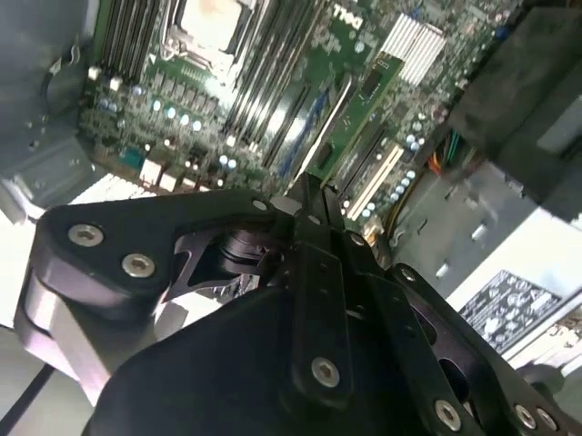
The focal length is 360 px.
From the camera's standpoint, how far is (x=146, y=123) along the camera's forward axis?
0.353 meters

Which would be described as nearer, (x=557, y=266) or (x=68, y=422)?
(x=557, y=266)

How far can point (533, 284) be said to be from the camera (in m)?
0.232

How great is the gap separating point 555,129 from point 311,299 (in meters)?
0.201

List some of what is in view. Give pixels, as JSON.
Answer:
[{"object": "board", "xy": [361, 117]}]

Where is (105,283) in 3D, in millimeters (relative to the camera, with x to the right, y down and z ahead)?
(-33, 12, 65)

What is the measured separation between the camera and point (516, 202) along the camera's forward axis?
0.223m

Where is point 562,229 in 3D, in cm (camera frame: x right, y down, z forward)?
(16.2, 0.8, 21.1)

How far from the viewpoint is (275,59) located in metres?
0.313

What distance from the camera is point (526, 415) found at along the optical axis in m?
0.079

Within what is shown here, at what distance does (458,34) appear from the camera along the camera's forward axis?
0.960 feet

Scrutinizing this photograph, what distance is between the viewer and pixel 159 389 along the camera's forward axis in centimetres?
5.5

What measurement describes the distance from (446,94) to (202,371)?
0.327 metres

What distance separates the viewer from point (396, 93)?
0.319 metres

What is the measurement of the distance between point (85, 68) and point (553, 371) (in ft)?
2.225

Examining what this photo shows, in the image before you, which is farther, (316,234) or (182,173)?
(182,173)

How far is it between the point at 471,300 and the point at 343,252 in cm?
16.8

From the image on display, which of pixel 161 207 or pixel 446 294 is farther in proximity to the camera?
pixel 446 294
